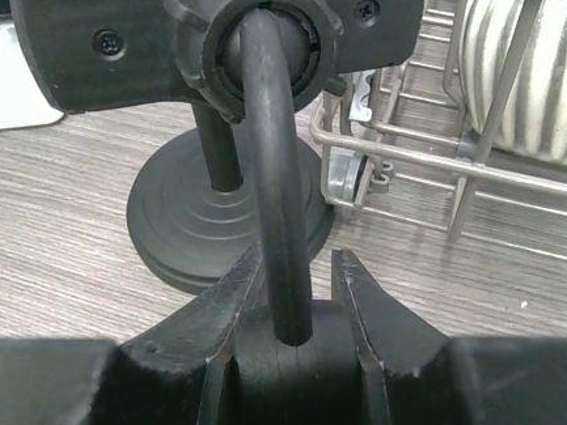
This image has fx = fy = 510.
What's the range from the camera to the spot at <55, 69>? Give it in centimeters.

The estimated depth of the spot at <55, 69> from the camera is 9.4 centimeters.

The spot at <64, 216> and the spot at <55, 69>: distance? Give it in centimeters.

Measured in 3D, the distance from the spot at <64, 216> to the spot at <55, 69> is 21.6 centimeters.

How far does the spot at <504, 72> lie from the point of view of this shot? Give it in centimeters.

The distance from the camera to the spot at <504, 72> is 14.4 centimeters.

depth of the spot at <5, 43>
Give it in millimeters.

The spot at <5, 43> has a depth from the camera of 381 millimeters.

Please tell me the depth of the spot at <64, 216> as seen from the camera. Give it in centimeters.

Along the camera's viewing axis, the spot at <64, 216> is 29.3 centimeters out.

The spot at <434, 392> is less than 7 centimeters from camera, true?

Yes

